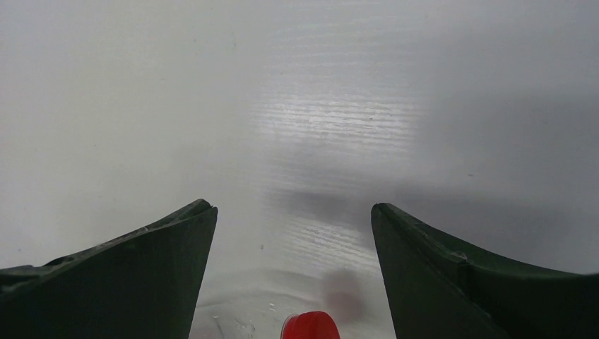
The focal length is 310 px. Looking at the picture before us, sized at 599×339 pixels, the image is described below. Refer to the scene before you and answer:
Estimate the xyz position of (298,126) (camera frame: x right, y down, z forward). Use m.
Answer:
(0.001, -0.025, 0.183)

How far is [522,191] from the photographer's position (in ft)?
0.472

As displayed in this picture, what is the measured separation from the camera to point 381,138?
0.544 ft

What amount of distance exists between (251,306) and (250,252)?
40 mm

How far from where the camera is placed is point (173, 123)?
8.65 inches

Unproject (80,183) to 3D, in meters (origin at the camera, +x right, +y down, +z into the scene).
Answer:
(-0.191, 0.014, 0.267)

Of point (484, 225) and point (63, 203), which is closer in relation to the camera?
point (484, 225)

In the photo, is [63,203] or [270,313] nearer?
[270,313]

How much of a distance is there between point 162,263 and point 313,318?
0.095m

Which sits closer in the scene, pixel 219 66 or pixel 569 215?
pixel 569 215

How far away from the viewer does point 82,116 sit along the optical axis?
0.256 m

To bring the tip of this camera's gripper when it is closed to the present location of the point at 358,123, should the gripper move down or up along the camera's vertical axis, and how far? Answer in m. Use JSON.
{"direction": "up", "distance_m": 0.043}

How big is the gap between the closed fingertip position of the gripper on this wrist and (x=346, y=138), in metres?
0.052

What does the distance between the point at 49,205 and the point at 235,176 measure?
0.707ft

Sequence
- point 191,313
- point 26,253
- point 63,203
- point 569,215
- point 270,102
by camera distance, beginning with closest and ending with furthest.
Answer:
point 191,313
point 569,215
point 270,102
point 63,203
point 26,253

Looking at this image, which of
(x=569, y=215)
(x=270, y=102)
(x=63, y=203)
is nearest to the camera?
(x=569, y=215)

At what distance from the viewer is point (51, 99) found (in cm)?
27.0

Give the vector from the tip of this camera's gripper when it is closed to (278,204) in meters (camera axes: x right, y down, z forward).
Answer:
(-0.009, 0.005, 0.045)

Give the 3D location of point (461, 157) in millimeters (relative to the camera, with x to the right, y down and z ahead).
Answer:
(83, -6, 152)

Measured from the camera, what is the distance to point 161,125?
0.736ft

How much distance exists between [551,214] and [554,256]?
0.020 m

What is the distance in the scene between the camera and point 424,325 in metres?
0.089

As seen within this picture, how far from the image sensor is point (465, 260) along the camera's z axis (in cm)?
7.6

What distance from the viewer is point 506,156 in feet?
0.475

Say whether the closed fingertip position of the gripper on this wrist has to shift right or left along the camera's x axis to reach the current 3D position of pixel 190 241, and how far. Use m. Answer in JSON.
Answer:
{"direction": "left", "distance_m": 0.038}

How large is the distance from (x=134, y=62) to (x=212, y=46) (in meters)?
0.073
